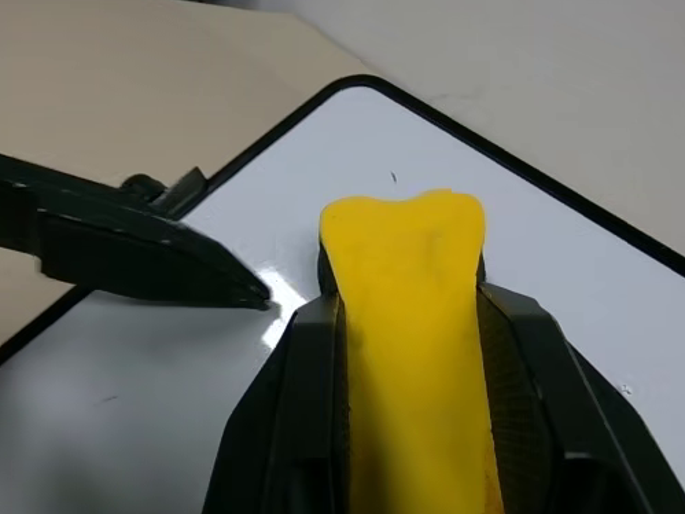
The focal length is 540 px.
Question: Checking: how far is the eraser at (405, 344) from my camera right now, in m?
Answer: 0.099 m

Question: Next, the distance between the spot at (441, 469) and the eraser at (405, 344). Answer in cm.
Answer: 2.2 cm

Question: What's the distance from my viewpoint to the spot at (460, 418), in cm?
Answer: 9.3 cm

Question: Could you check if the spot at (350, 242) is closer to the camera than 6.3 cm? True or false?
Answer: false

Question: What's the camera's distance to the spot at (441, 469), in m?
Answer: 0.091 m

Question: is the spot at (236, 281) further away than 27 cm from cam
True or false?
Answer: false

